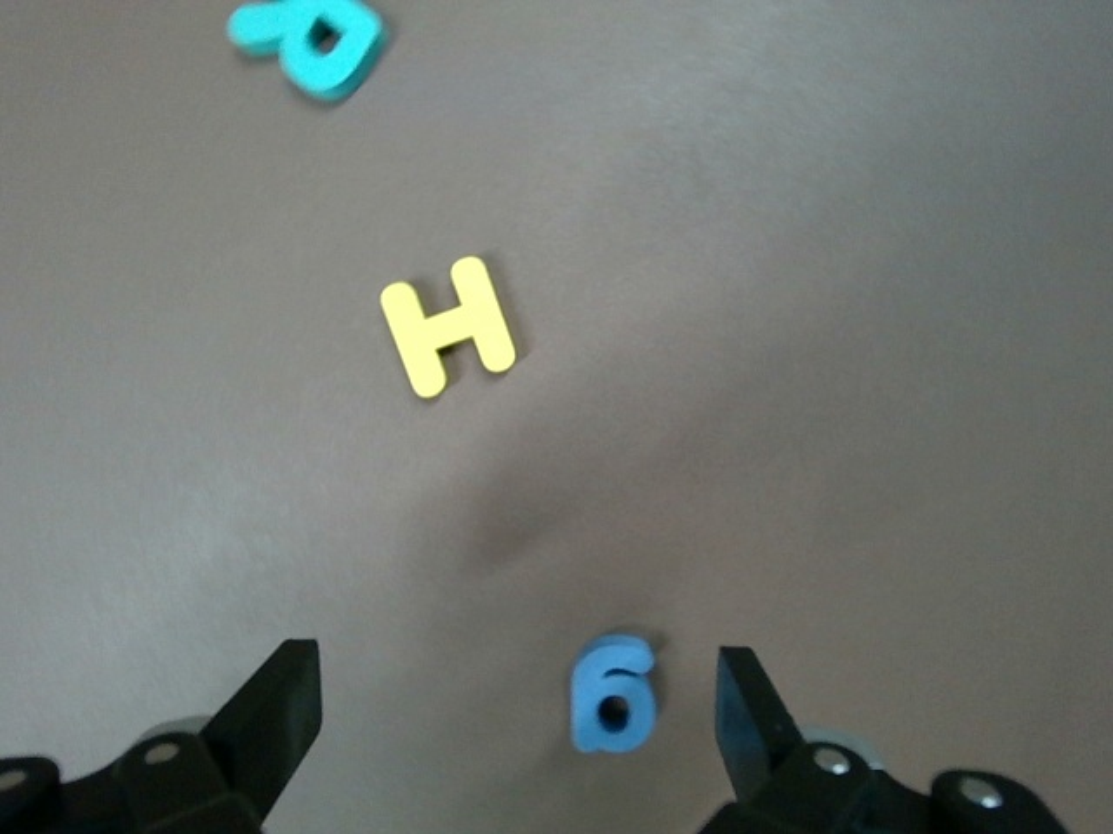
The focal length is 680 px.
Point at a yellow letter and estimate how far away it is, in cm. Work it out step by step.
Position in the image: (423, 334)
Edge pixels: (398, 346), (499, 308)
Apparent size = sqrt((499 - 398)^2 + (346 - 308)^2) = 108 px
Physical size: about 2.9 cm
Depth = focal length * physical size / apparent size = 680 * 2.9 / 108 = 18.3 cm
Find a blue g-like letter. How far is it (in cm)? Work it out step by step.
Position in the image: (613, 694)
Edge pixels: (613, 635), (613, 751)
Apparent size = 751 - 635 = 116 px
Physical size: about 3.3 cm
Depth = focal length * physical size / apparent size = 680 * 3.3 / 116 = 19.3 cm
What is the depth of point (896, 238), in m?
0.188
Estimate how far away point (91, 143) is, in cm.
18.4
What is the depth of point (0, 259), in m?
0.187
